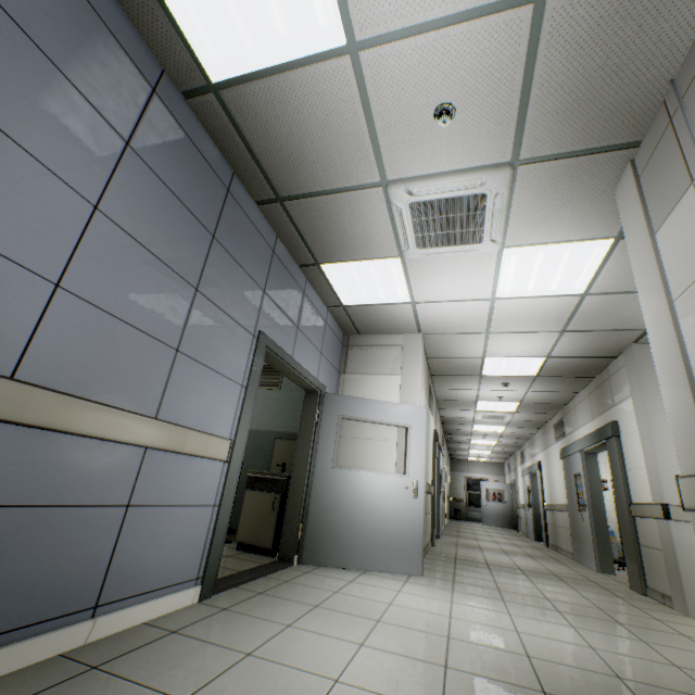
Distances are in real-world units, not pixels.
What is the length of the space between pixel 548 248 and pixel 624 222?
0.86 m

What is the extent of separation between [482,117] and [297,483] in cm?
412

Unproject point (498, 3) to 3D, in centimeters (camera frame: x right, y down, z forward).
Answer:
(80, -180, 182)

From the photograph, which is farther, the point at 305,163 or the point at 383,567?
the point at 383,567

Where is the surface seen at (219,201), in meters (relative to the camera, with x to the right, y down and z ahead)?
(-1.04, -1.19, 2.83)

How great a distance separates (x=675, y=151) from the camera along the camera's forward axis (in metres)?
2.02

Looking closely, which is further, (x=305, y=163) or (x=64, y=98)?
(x=305, y=163)

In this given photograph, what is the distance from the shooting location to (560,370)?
632cm

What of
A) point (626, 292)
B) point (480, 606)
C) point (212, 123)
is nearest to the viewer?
point (212, 123)

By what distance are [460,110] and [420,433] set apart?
3.65m

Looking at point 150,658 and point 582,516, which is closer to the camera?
point 150,658

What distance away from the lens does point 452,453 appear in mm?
18656

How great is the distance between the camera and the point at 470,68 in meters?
2.10

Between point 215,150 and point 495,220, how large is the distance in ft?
8.05

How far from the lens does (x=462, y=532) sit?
37.2ft

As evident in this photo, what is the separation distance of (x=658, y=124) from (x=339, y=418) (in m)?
3.95

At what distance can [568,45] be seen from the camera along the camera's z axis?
1940mm

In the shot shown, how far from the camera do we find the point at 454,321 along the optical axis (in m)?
5.06

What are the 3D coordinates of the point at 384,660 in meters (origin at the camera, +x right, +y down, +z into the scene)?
(0.21, 1.78, 1.97)

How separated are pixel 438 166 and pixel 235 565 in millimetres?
4300

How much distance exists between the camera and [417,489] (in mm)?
4426

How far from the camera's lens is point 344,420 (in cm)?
536

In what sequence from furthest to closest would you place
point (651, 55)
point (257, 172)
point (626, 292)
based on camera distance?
point (626, 292) > point (257, 172) > point (651, 55)
